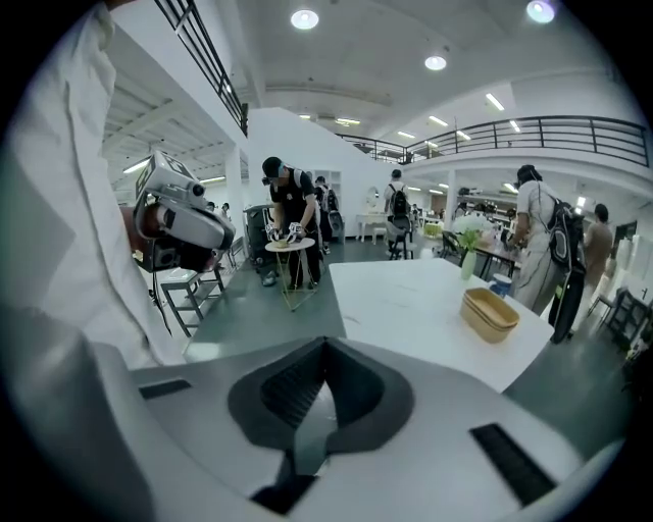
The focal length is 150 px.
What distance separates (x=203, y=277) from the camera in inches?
78.55

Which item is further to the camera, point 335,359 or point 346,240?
point 346,240

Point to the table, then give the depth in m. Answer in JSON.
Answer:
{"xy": [407, 307], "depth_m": 0.432}

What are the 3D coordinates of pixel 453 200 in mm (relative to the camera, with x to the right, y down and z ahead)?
(3806, -1875, 3749)

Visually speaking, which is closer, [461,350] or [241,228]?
[461,350]

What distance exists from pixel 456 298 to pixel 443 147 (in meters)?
6.001

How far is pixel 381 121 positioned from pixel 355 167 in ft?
7.052

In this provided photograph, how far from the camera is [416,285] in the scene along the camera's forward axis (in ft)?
1.795

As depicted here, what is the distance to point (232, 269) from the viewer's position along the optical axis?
250.7cm

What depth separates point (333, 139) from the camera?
11.221 ft

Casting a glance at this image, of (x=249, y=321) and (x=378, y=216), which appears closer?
(x=249, y=321)

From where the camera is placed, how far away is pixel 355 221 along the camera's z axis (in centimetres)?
422.5

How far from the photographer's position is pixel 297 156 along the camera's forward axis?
10.840ft

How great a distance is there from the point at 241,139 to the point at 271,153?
789 millimetres

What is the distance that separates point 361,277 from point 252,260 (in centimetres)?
262.2

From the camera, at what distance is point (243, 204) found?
2763 millimetres

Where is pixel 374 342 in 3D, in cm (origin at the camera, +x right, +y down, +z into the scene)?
(10.7, 18.4, 32.2)

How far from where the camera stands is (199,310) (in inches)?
51.77
